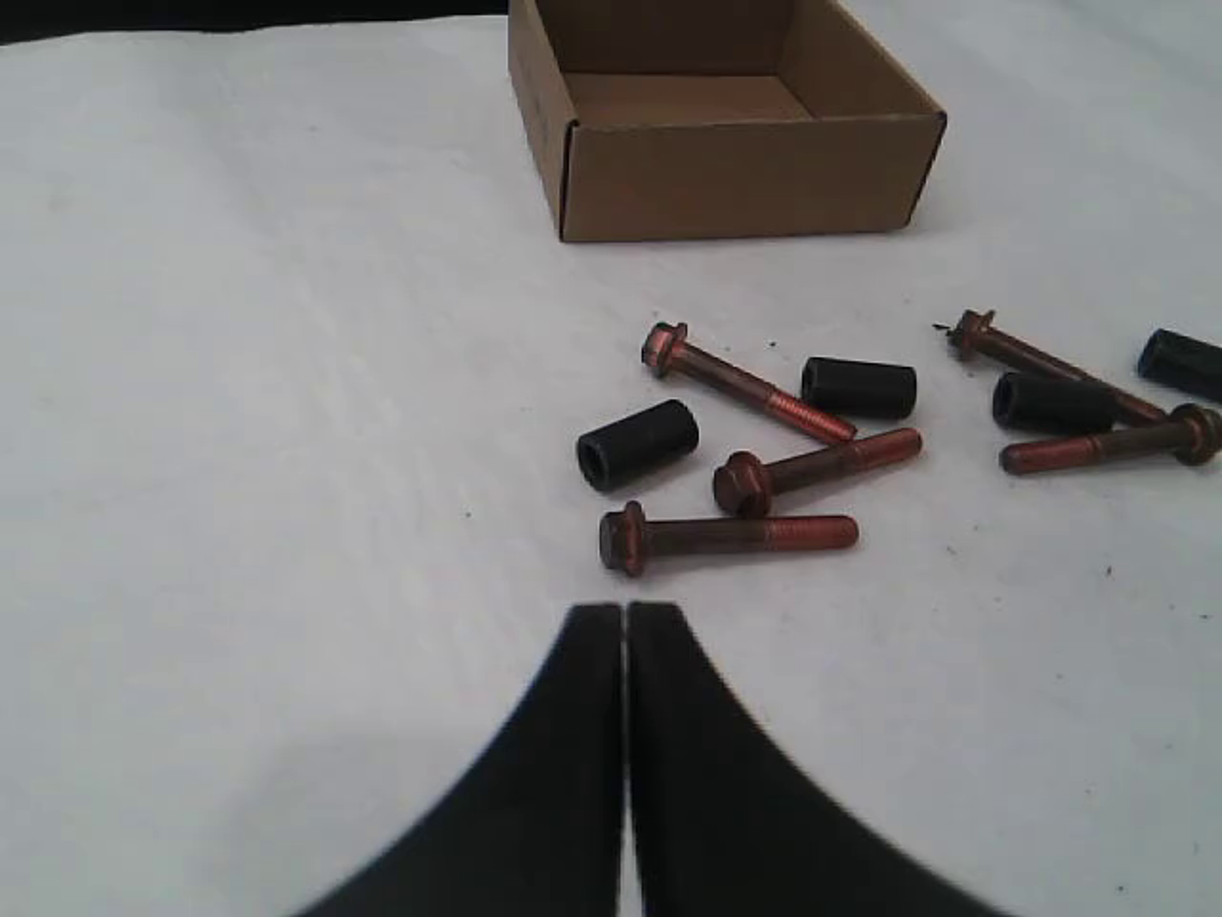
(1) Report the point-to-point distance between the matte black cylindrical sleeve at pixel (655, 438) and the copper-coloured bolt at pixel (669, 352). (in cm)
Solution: About 4.2 cm.
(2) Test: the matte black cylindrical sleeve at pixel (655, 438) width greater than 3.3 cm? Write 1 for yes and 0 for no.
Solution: 0
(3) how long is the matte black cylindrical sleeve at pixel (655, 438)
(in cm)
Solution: About 3.7 cm.
